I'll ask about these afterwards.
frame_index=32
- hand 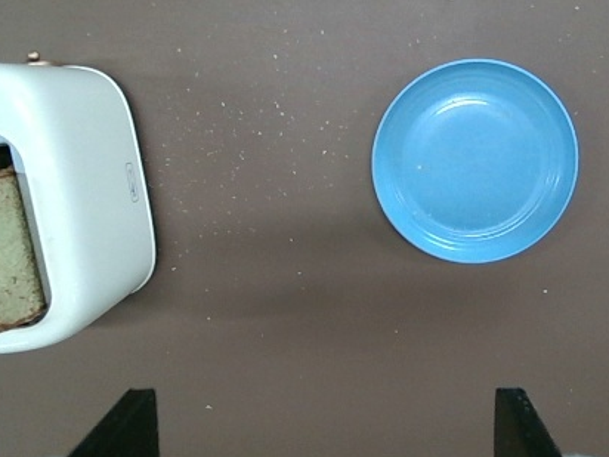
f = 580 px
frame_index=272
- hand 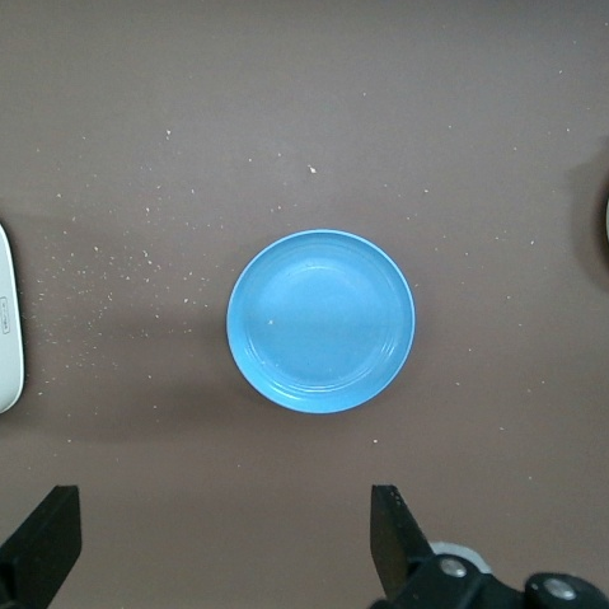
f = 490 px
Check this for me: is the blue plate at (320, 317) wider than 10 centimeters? Yes
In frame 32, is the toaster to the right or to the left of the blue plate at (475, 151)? Left
